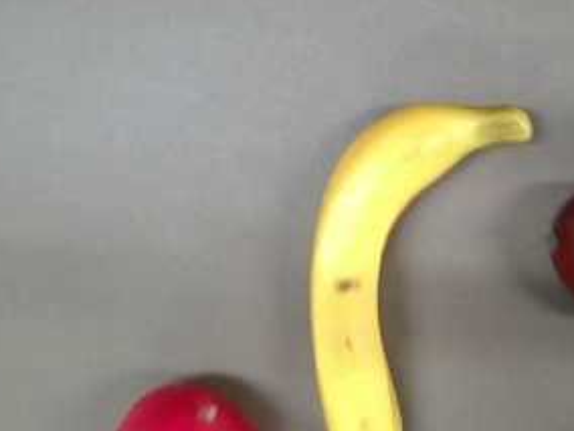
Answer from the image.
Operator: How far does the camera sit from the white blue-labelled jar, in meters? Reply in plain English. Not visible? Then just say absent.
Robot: absent
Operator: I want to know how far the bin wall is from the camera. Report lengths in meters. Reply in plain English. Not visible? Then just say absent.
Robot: absent
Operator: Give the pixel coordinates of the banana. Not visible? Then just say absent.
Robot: 368,296
